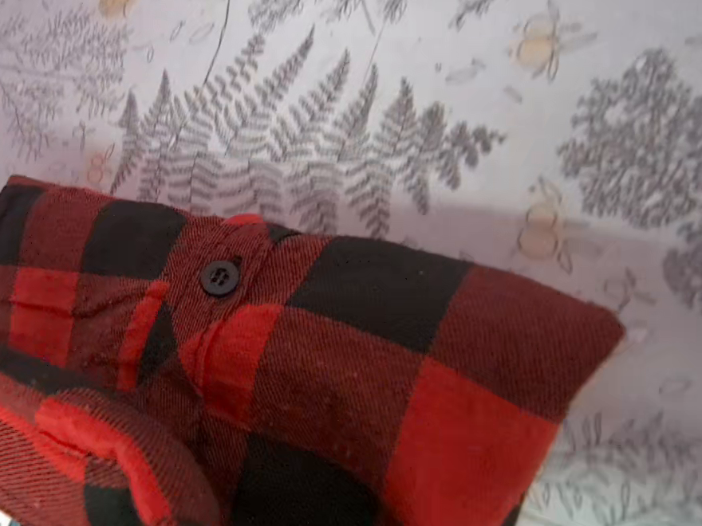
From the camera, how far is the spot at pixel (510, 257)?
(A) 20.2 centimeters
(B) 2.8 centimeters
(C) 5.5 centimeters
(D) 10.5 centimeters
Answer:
A
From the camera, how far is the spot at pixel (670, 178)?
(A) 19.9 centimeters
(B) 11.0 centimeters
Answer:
A
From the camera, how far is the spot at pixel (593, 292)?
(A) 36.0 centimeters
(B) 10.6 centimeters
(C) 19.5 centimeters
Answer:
C
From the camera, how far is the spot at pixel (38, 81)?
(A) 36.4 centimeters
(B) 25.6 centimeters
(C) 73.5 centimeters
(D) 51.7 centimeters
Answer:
B
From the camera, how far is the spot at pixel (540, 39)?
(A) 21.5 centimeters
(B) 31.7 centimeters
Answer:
A
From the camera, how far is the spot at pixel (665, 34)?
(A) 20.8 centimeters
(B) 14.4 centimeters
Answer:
A
